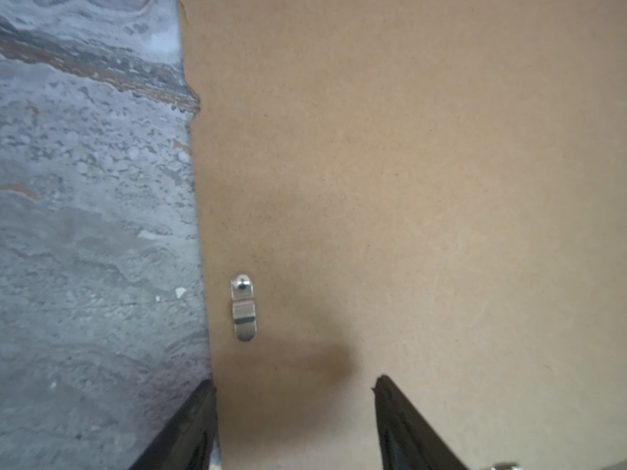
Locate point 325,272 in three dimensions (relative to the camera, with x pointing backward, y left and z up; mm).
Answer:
(-105, -4, -14)

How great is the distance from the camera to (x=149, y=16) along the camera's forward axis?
0.092 m

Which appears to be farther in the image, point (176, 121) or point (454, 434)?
point (454, 434)

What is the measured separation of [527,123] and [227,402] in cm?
17.0

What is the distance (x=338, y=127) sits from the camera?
0.350ft

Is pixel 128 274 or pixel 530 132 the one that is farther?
pixel 530 132

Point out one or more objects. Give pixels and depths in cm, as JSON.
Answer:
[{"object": "metal clip", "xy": [243, 306], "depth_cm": 9.9}, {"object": "brown backing board", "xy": [415, 163], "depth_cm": 11.2}, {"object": "grey marble table", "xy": [48, 244], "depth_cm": 8.0}]

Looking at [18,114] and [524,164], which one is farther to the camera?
[524,164]

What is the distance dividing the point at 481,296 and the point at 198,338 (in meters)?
0.118

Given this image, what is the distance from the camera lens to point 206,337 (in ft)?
0.312

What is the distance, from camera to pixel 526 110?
12.8cm

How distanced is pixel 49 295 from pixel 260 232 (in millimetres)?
71

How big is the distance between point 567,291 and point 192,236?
0.562 feet

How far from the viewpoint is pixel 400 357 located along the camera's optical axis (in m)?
0.112

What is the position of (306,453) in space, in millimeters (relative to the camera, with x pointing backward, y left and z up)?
(-107, 3, -84)

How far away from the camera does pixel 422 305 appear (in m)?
0.113

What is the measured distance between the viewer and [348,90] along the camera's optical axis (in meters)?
0.108

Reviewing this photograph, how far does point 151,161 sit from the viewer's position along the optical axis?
9.1 centimetres
